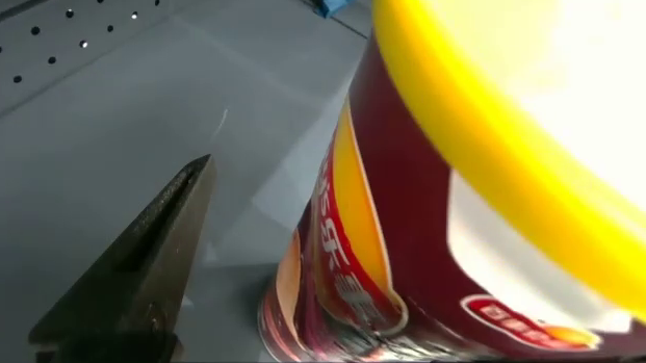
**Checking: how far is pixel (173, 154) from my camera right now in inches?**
8.5 inches

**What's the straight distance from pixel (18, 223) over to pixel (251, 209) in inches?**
4.7 inches

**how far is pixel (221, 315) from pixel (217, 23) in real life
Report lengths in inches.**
9.0 inches

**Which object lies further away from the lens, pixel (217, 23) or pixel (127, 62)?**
Pixel (217, 23)

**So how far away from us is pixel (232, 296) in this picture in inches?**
7.4 inches

